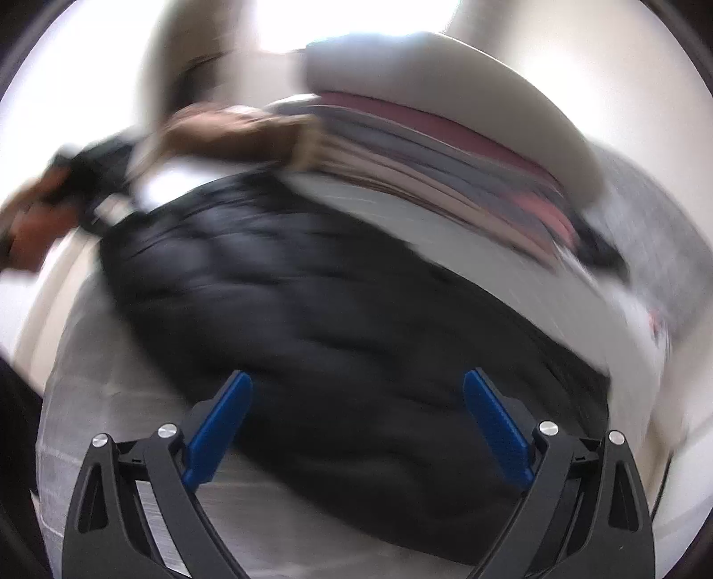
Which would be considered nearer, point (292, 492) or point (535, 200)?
point (292, 492)

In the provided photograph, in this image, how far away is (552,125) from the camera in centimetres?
49.4

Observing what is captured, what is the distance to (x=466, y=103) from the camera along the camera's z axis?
510 mm

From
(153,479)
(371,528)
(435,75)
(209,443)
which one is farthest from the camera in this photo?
(435,75)

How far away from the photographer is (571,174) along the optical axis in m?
0.547

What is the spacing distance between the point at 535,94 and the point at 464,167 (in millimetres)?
347

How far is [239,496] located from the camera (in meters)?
0.185

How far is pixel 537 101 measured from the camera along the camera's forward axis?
1.572ft

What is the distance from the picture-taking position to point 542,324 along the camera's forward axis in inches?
19.27

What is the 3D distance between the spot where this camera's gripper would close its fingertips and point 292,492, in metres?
0.168

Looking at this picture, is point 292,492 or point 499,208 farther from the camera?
point 499,208

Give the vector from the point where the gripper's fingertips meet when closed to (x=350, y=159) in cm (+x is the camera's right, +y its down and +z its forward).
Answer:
(-2.0, -39.0, 50.1)

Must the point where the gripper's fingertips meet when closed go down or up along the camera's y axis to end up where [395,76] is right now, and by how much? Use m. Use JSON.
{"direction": "up", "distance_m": 0.571}

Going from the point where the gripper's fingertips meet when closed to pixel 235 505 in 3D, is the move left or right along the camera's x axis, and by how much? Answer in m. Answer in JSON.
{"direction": "left", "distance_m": 0.111}

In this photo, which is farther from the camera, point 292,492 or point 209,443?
point 292,492

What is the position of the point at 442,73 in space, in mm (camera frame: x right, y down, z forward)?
(203, -543, 473)

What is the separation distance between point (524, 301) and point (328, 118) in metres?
0.642

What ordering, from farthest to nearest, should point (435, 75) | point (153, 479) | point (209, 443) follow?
1. point (435, 75)
2. point (209, 443)
3. point (153, 479)

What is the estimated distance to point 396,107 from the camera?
1.845 feet

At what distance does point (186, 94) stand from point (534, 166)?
2396 mm

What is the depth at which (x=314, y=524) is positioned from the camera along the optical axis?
184 millimetres

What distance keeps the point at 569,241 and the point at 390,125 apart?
61.9cm

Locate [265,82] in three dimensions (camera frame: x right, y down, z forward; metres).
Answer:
(-0.726, -1.713, 1.582)

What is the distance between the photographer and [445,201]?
65.4cm

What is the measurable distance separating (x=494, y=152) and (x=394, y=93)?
299 millimetres

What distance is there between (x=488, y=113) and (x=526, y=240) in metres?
0.357

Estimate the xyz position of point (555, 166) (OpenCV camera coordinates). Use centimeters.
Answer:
(54.4, -36.8, 54.9)
